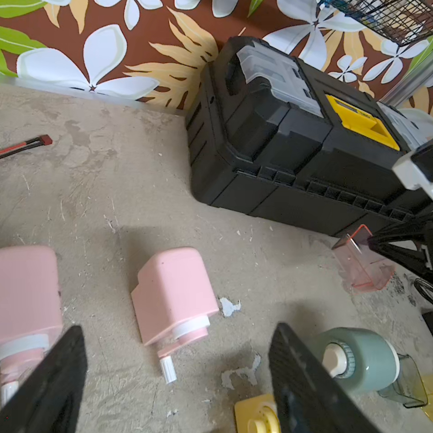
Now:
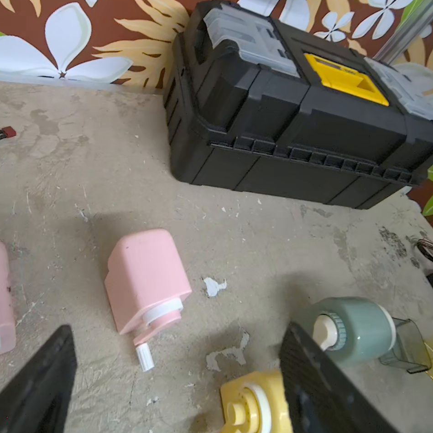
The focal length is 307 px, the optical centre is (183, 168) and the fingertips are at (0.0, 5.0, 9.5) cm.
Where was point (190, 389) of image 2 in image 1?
[207, 405]
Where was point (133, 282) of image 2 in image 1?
[168, 297]
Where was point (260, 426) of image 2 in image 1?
out of view
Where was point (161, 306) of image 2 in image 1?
[190, 322]
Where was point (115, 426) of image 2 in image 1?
out of view
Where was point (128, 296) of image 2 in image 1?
[161, 310]
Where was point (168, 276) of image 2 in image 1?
[198, 294]
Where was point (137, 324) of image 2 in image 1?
[162, 337]
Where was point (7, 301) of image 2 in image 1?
[58, 304]
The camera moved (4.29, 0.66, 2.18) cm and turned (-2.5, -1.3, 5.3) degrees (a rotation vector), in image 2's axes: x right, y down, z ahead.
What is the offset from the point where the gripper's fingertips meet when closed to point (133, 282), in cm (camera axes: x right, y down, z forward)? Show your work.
In image 1: (168, 297)
Lens distortion: small
Without the rotation = (168, 297) rotated by (2.5, 1.3, -5.3) degrees = (186, 282)
Disparity in x = 186 - 133 = 53 px
Pixels from centre = 186 - 183 = 3 px
Depth = (focal length * move right - pixels from centre * move ahead) / disparity = (307 * 4.29 - 3 * 2.18) / 53 = (1317.03 - 6.54) / 53 = 1310.49 / 53 = 24.7 cm
Right of the camera ≈ -4.0 cm
Down from the camera ≈ 8.6 cm
From the fingertips = (right, down, depth) - fingertips = (-4.0, 8.6, 24.7) - (0.0, 5.0, 9.5) = (-4.0, 3.6, 15.2) cm
Between the fingers? no
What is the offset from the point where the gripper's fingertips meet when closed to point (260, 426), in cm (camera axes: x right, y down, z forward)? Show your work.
In image 1: out of view, so can't triangulate
Estimated depth ≈ 22.3 cm
Right of the camera ≈ 5.7 cm
Down from the camera ≈ 17.6 cm
From the fingertips = (right, down, depth) - fingertips = (5.7, 17.6, 22.3) - (0.0, 5.0, 9.5) = (5.7, 12.6, 12.8) cm
Between the fingers? no
